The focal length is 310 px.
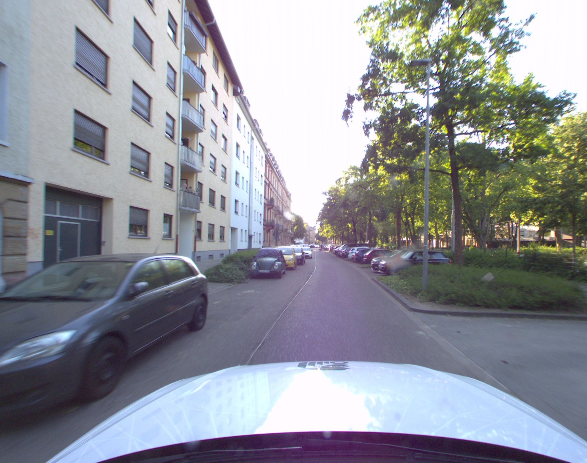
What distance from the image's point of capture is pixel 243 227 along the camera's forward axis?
119ft

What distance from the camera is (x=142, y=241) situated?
592 inches

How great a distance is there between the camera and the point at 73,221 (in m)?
11.5

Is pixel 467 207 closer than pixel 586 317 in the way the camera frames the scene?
No

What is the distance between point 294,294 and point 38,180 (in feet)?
26.4

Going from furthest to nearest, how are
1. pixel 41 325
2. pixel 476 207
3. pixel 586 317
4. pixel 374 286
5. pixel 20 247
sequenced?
pixel 476 207, pixel 374 286, pixel 20 247, pixel 586 317, pixel 41 325

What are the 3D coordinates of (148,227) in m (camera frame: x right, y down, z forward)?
(-6.92, -0.17, 15.65)

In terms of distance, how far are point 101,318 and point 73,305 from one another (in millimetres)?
387

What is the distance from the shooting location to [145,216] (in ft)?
50.5

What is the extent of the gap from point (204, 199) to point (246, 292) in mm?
14514

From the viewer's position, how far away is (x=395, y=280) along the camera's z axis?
11.6m

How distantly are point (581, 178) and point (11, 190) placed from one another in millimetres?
23140

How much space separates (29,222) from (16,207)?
1.94ft

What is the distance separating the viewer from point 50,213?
10.6 meters

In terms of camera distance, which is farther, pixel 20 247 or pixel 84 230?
pixel 84 230

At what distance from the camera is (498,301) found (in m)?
7.12

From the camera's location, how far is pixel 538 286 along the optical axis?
24.0 ft

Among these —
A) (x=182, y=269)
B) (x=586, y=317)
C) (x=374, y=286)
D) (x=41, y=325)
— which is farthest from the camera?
(x=374, y=286)

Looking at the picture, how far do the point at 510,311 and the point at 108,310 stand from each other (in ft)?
26.1

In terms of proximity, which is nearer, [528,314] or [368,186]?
[528,314]

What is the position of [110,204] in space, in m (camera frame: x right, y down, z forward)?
(-7.11, -1.01, 12.90)

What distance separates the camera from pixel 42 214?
31.6 ft

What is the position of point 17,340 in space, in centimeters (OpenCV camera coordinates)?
(-238, 94, 287)
